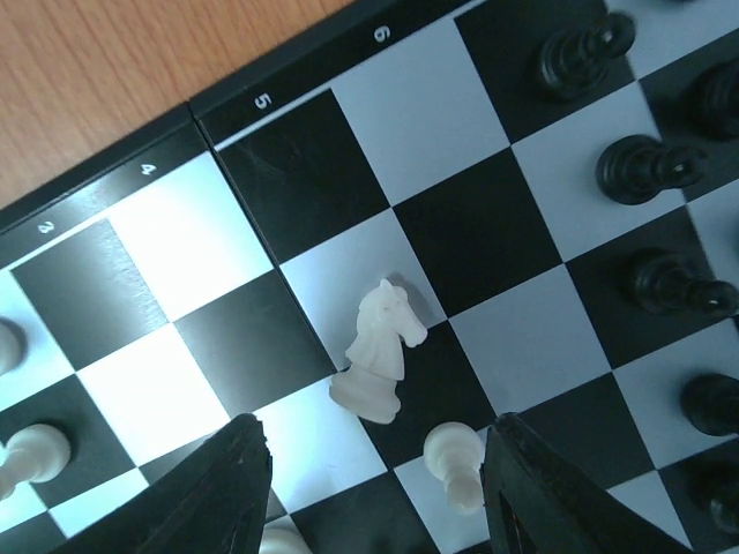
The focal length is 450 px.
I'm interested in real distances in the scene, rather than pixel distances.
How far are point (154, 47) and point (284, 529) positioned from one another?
0.452 ft

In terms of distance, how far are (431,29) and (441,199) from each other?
38 mm

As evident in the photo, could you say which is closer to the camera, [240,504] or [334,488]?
[240,504]

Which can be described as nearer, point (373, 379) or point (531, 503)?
point (531, 503)

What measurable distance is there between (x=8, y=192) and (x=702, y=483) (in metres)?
0.21

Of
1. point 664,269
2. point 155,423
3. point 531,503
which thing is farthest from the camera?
point 155,423

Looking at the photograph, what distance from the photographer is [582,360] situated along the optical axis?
0.378 feet

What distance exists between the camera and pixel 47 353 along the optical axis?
121 millimetres

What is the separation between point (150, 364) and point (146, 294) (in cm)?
1.9

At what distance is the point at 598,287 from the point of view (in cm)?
11.1

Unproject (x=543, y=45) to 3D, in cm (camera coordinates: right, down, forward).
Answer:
(3.9, -5.2, 10.2)

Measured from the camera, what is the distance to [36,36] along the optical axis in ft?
0.40

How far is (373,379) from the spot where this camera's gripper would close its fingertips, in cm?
1.4

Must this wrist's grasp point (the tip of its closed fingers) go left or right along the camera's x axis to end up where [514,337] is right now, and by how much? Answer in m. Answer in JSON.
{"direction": "right", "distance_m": 0.036}

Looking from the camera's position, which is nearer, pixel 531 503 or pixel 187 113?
pixel 531 503

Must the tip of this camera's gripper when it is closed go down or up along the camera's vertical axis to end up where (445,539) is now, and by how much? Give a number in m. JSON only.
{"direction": "down", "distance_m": 0.040}

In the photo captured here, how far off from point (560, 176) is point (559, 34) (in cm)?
3.1

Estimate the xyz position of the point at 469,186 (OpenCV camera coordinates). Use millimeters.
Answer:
(24, -21, 108)

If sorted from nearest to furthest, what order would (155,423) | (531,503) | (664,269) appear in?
(531,503)
(664,269)
(155,423)

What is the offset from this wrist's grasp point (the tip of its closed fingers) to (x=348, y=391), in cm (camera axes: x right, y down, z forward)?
(-0.6, -0.7, 0.8)

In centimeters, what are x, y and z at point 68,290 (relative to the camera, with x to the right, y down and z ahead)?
(-7.9, 0.4, 11.7)

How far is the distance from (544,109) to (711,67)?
0.04 metres

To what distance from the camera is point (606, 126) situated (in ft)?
0.34

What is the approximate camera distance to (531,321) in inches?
4.48

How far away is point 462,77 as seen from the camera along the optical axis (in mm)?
104

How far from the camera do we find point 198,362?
12.0 cm

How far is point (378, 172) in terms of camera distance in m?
0.11
